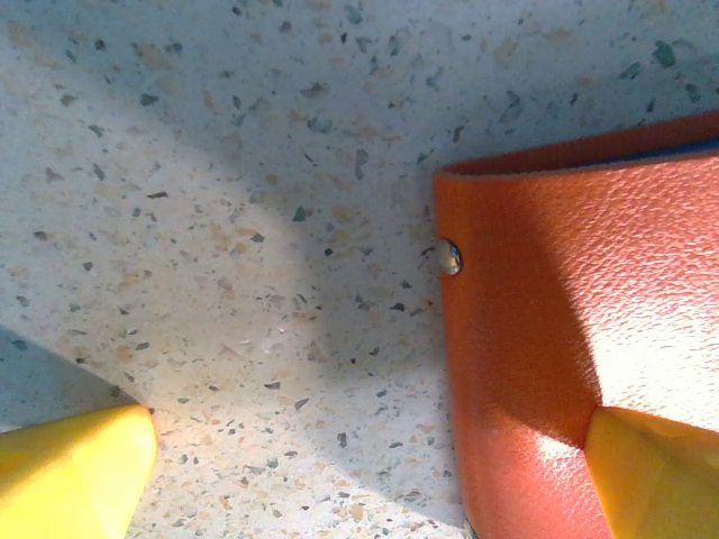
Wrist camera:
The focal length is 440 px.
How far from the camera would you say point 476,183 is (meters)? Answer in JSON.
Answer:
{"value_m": 0.066}
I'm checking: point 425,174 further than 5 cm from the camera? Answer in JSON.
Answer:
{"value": true}
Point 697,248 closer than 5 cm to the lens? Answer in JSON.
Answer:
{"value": false}
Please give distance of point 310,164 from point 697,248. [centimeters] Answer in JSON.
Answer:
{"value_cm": 6.6}
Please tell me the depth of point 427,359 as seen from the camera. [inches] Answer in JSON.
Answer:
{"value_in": 3.7}
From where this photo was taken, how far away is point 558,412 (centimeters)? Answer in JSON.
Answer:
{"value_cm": 8.6}
